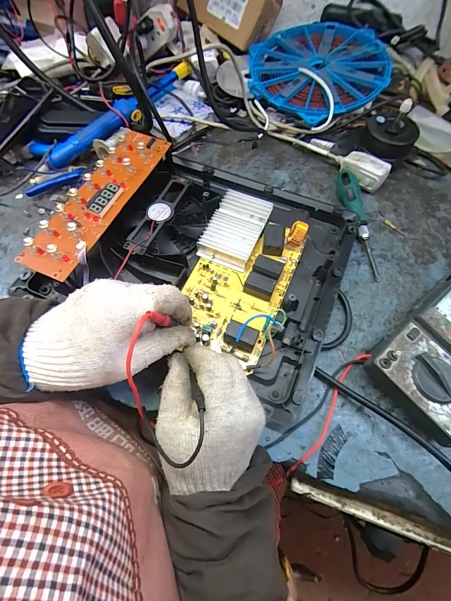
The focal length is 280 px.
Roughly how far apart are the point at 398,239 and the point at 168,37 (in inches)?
21.07

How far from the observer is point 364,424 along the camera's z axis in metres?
0.31

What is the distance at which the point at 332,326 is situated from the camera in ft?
1.18

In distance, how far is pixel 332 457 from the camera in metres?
0.30

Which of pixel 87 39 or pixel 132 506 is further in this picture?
pixel 87 39

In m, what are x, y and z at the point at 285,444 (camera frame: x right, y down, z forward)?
(0.064, 0.155, 0.303)

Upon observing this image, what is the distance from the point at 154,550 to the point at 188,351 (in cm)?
15.0

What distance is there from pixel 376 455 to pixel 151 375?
0.852 ft

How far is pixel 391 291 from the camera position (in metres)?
0.38

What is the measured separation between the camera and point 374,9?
54.1cm

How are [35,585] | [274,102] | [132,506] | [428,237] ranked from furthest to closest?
[274,102] > [428,237] > [132,506] > [35,585]

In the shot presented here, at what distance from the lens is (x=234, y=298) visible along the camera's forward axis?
13.88 inches

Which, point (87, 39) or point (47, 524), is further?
point (87, 39)

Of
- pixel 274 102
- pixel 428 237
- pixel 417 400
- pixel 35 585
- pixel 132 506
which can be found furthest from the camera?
pixel 274 102

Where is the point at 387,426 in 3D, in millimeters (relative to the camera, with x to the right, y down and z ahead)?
(179, 139, 311)

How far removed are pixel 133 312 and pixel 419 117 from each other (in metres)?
0.60

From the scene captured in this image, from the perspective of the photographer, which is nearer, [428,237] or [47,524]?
[47,524]

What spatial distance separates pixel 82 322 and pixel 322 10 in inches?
30.21

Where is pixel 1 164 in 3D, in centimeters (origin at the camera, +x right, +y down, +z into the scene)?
(-38.5, -23.3, 48.3)

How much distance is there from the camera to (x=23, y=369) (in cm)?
22.0

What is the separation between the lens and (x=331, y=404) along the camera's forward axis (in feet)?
1.04

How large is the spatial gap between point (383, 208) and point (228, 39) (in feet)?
1.50

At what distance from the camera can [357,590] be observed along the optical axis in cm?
85.9
